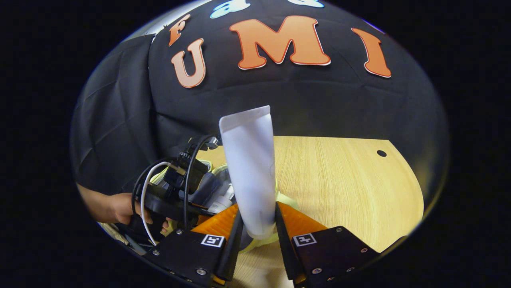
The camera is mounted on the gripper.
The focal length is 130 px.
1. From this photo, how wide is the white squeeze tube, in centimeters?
3.4 cm
